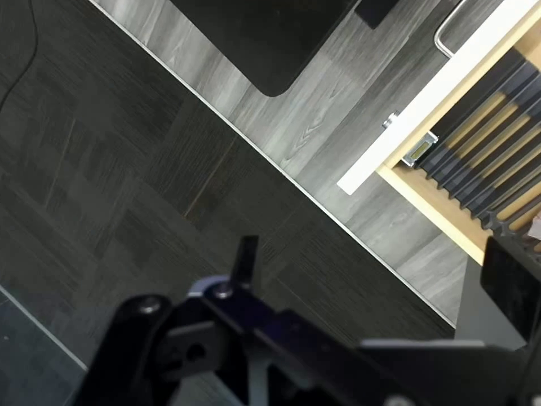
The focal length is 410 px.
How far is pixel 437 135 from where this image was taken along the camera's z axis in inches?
17.27

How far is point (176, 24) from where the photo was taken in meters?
1.286

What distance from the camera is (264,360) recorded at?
0.093m

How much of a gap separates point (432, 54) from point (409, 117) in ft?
2.533

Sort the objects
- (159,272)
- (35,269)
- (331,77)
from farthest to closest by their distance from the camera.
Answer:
(35,269), (159,272), (331,77)

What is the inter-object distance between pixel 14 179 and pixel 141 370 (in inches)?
86.42

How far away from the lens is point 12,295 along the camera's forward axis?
2.427 metres

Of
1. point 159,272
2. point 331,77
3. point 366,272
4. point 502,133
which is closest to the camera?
point 502,133

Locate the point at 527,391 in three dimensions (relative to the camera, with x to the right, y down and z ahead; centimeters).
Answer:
(4.5, 3.3, 6.9)

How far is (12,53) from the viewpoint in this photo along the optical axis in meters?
1.641

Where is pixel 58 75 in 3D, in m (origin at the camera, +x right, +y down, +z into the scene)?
(-0.785, -0.472, 1.583)

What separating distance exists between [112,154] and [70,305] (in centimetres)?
106.5

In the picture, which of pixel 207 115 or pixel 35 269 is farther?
pixel 35 269

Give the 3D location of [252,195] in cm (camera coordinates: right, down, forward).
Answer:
(-5.9, -2.6, 140.9)

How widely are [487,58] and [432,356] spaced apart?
333 mm

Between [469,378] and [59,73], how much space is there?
1.775 metres

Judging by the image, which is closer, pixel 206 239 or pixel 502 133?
pixel 502 133

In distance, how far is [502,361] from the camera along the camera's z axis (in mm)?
88

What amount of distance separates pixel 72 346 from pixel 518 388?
2.776 m

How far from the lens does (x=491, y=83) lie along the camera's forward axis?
15.85 inches

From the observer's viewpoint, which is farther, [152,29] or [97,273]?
[97,273]

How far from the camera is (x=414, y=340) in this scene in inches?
55.48

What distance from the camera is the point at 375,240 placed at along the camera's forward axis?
1.300 metres
